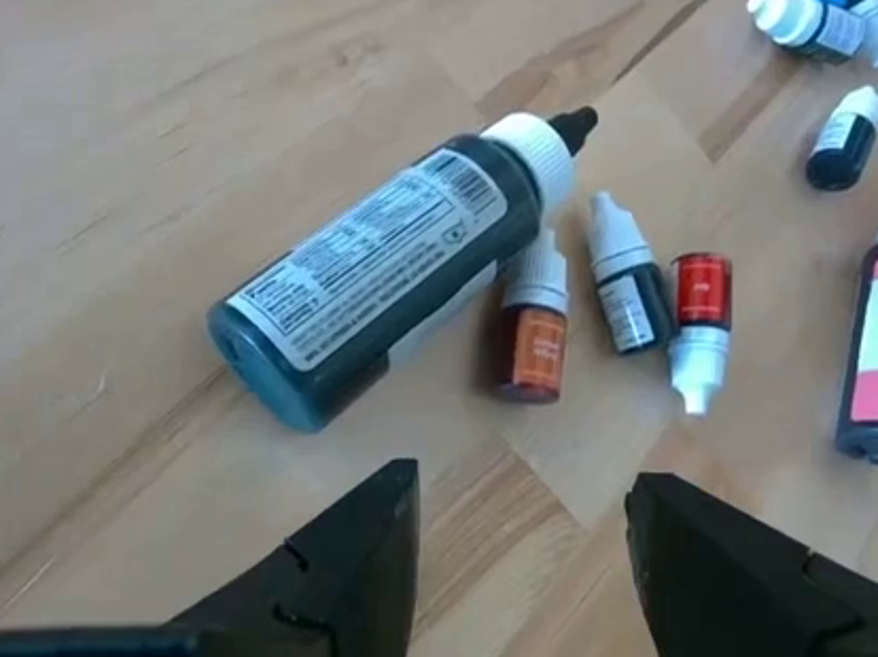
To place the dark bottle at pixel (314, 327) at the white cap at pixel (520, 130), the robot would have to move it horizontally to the right in the image.
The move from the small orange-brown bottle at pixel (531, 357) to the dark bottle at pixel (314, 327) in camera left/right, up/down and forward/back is 5.0 centimetres left, 0.5 centimetres up and 4.1 centimetres back.
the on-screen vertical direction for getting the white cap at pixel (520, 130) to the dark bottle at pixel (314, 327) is down
